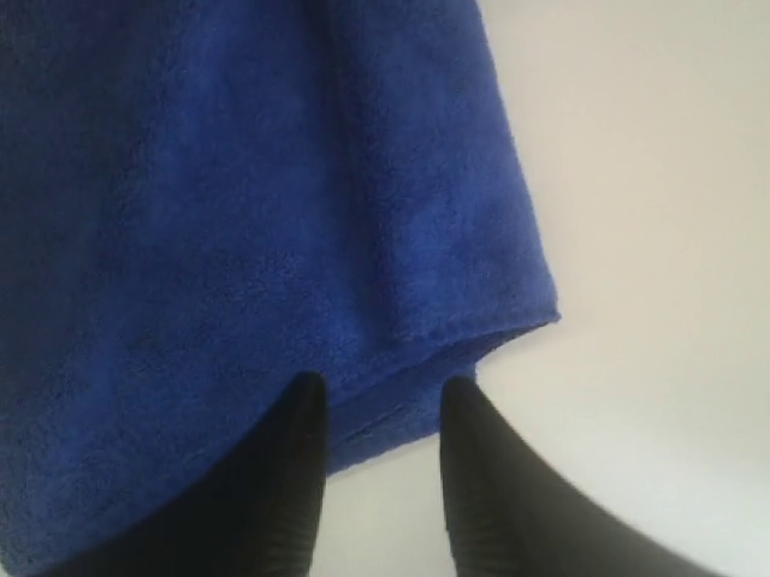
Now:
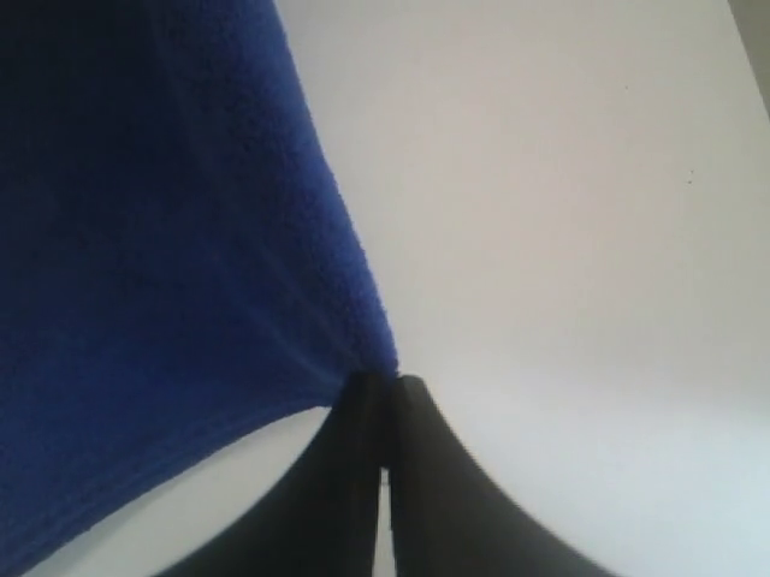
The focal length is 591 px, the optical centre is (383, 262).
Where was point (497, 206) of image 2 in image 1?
[645, 283]
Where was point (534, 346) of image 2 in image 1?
[666, 471]
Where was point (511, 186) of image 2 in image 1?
[670, 260]
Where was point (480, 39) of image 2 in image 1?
[659, 68]
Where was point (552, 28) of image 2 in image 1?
[763, 61]
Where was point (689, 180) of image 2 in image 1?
out of view
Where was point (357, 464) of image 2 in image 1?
on the gripper
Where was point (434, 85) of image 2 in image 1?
[586, 123]
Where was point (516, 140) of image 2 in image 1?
[687, 201]
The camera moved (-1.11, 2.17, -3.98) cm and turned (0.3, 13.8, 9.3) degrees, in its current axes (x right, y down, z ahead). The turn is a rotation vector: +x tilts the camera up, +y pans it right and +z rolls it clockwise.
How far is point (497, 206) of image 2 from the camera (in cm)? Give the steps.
In image 1: (645, 283)
Lens distortion: small
Without the rotation = (645, 283) rotated by (-0.3, -13.8, -9.3) degrees = (489, 256)
Shift in y = 256 - 206 = 50 px
Pixels from centre = 256 - 262 = -6 px
Depth = (focal length · move down - pixels from centre · move ahead) / shift = (591 · 2.17 - (-6) · (-3.98)) / 50 = (1282.47 - 23.88) / 50 = 1258.59 / 50 = 25.2 cm
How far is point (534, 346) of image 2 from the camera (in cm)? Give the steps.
In image 1: (666, 471)
Lens distortion: small
Without the rotation = (666, 471) rotated by (-0.3, -13.8, -9.3) degrees = (534, 423)
Shift in y = 423 - 346 = 77 px
Pixels from centre = 423 - 262 = 161 px
Depth = (focal length · move down - pixels from centre · move ahead) / shift = (591 · 2.17 - 161 · (-3.98)) / 77 = (1282.47 - (-640.78)) / 77 = 1923.25 / 77 = 25.0 cm
